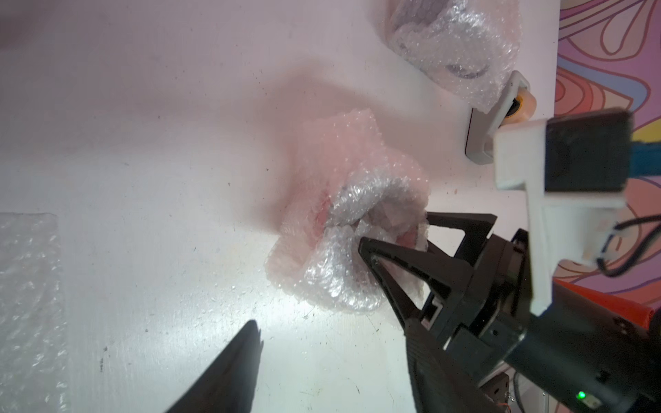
1. hey which is nearer the gripper tips, the tape dispenser at pixel (480, 143) or the wrapped greyish mug at pixel (455, 43)? Return JSON.
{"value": "wrapped greyish mug"}
